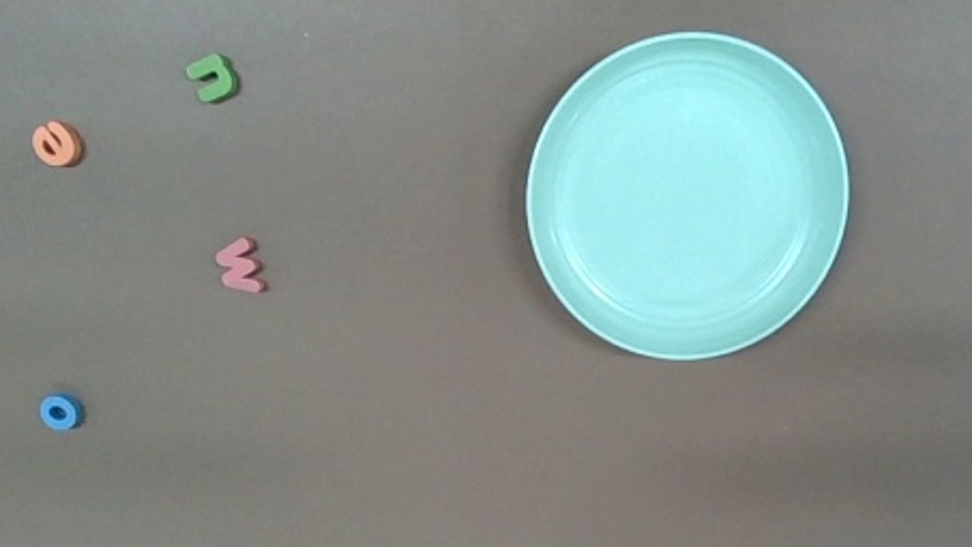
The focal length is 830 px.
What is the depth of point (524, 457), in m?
0.59
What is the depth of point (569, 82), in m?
0.52
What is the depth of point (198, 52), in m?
0.51
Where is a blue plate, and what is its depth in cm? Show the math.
Location: (687, 174)
Edge pixels: (687, 33), (687, 359)
Apparent span = 359 − 33 = 326 px
Real span ≈ 19.9 cm
Distance from the camera = focal length × real span ÷ apparent span = 830 × 19.9 ÷ 326 = 50.7 cm
